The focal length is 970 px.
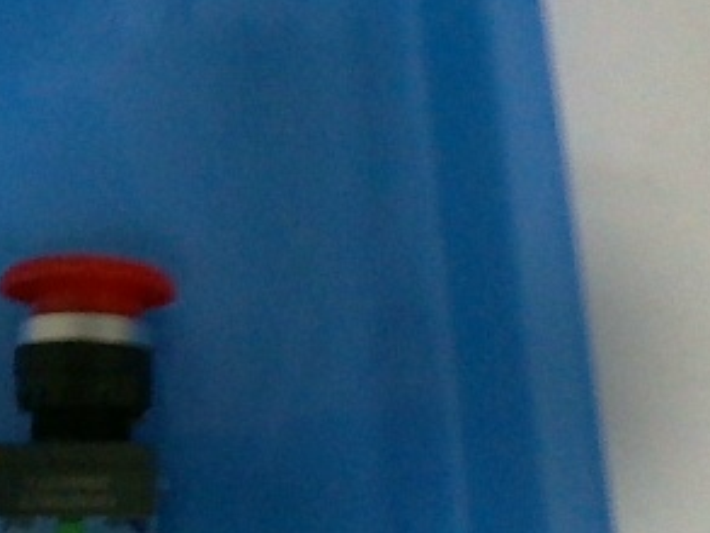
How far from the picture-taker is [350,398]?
0.224 meters

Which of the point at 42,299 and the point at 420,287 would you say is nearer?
the point at 42,299

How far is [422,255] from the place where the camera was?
239mm

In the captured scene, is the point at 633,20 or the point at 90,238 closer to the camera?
the point at 90,238

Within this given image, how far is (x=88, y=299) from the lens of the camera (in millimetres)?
191

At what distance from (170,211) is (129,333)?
0.157 feet

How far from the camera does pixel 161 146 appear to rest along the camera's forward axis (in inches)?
9.40

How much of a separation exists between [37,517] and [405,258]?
107 mm

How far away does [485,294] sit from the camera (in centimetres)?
22.1

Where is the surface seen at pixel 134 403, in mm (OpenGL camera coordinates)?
(-44, -27, -189)

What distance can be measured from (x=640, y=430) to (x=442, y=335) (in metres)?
0.052

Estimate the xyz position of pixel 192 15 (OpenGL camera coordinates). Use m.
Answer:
(-0.043, 0.065, -0.253)

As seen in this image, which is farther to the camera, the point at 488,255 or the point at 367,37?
the point at 367,37

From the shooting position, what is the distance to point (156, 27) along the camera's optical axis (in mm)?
250

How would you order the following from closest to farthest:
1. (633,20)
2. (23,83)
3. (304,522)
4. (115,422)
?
(115,422) < (304,522) < (23,83) < (633,20)

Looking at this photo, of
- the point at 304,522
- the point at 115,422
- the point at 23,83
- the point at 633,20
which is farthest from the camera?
the point at 633,20

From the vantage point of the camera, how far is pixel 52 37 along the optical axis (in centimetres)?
24.5

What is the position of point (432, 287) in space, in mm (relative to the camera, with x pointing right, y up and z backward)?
(18, -5, -236)

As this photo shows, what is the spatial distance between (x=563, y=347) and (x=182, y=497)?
8.8 cm

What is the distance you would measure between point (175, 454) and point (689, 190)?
14.8 cm

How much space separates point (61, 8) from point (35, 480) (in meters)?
0.129

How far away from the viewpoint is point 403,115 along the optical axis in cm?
25.2

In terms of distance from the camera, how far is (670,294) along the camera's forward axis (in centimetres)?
24.8
